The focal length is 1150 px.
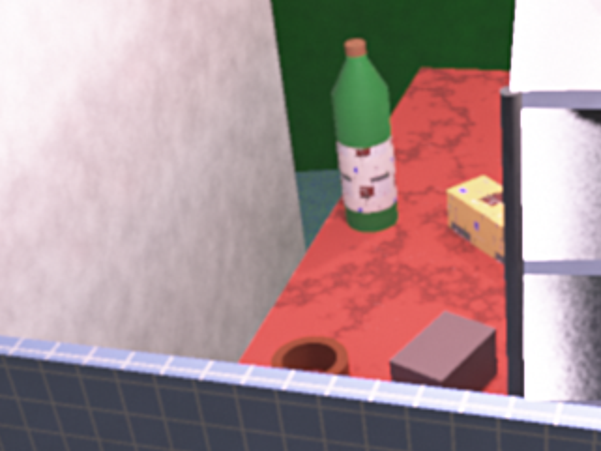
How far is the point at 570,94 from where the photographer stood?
33.33 inches

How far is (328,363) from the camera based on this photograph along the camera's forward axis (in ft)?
5.165

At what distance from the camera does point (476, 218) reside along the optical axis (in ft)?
5.841

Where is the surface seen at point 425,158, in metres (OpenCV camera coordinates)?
(0.228, -0.122, 2.086)

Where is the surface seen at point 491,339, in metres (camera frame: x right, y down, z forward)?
(0.251, 0.150, 1.487)

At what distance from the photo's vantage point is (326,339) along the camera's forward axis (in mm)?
1566

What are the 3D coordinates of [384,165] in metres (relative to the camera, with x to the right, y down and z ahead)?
(0.135, -0.095, 1.833)

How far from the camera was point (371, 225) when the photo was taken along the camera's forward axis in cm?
187.8

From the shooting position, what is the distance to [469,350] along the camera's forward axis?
4.775 feet

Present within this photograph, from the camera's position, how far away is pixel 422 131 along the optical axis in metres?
2.178

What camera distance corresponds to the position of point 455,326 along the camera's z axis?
1.504 meters

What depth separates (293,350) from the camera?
5.127ft
